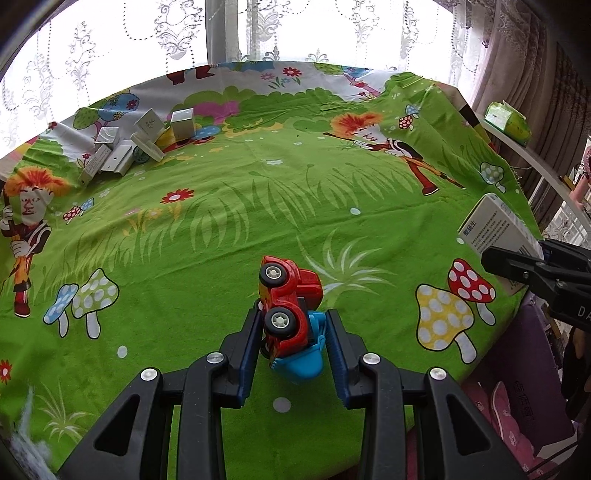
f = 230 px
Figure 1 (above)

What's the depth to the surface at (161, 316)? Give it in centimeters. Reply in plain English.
Somewhere near 13.8 cm.
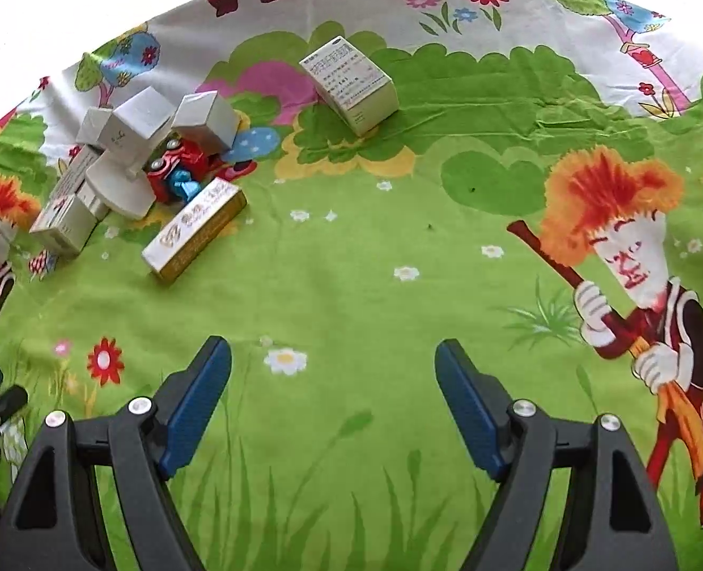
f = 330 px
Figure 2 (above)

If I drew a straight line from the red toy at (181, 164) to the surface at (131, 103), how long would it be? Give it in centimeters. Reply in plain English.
That's roughly 8.0 cm.
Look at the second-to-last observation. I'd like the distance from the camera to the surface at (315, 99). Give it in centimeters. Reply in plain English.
About 40.2 cm.
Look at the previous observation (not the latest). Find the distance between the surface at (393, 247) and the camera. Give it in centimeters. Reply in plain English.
Close to 18.4 cm.
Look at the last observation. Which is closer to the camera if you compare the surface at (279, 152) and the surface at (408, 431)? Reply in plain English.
Going with the surface at (408, 431).
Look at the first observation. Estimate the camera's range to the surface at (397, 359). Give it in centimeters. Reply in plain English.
12.5 cm.
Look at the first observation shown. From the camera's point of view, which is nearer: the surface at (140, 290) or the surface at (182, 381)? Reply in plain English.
Closer: the surface at (182, 381)
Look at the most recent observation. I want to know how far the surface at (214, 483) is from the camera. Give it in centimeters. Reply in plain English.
The camera is 12.4 cm from the surface at (214, 483).
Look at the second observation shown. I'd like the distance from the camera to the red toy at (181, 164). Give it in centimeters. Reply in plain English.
Approximately 22.1 cm.
